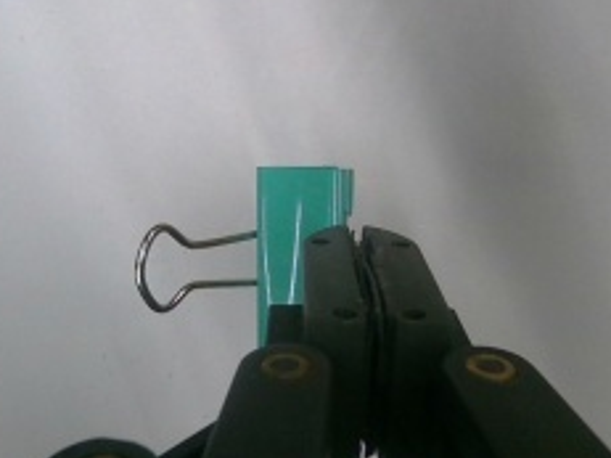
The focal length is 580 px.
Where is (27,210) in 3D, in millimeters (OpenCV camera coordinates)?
(-91, -6, 190)

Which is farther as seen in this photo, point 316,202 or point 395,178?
point 395,178

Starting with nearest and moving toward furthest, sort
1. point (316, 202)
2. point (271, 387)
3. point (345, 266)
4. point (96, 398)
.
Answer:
point (271, 387), point (345, 266), point (316, 202), point (96, 398)

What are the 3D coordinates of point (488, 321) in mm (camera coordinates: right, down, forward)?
(61, 31, 189)

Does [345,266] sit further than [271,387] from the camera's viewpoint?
Yes

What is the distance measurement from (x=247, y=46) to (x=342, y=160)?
0.158 feet

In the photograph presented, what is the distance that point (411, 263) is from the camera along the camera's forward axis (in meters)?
0.10

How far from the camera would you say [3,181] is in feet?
0.62

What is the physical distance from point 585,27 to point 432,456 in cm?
16.6

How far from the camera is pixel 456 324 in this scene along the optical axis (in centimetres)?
8.6

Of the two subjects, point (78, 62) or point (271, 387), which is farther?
point (78, 62)

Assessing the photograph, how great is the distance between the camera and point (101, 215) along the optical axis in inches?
7.47

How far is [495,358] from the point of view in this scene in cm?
7.6

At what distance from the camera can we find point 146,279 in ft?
0.62

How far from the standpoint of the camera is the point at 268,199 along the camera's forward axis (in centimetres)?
12.2

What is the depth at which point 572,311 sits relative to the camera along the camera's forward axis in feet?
0.62

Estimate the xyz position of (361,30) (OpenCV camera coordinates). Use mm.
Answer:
(18, -65, 192)

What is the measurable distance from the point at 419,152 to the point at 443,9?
4.7 cm

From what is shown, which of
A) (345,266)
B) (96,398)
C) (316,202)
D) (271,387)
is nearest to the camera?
(271,387)

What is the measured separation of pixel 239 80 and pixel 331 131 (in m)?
0.03

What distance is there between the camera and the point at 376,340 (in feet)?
0.28

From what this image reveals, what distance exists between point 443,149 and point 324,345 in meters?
0.12

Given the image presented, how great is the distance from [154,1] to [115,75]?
0.090 feet
